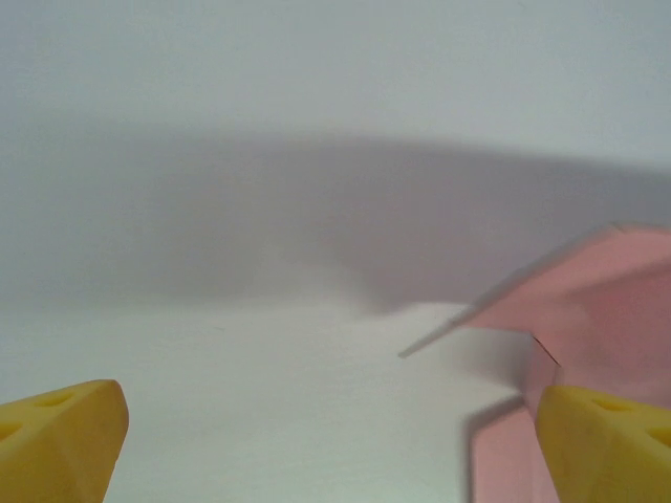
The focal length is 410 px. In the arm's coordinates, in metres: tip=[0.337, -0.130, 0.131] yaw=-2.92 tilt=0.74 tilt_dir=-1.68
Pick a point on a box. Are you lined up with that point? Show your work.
Box: at (587, 304)
Spot straight below the gripper: (272, 374)
Error right in the image ≈ 0.198 m
Error up in the image ≈ 0.040 m
Image right, in the arm's axes = (cos(yaw), sin(yaw)) = (cos(-2.92), sin(-2.92)) = (-0.976, -0.220)
Image up, in the arm's axes = (-sin(yaw), cos(yaw)) = (0.220, -0.976)
Move = error right × image right + error up × image up = 0.198 × (-0.976, -0.220) + 0.040 × (0.220, -0.976) = (-0.184, -0.083) m
Goal = tip + move = (0.337, -0.130) + (-0.184, -0.083) = (0.153, -0.213) m
Length of the move = √((-0.184)² + (-0.083)²) = 0.202 m
Lined up (within 0.02 m)? 0.202 ≥ 0.02, so no
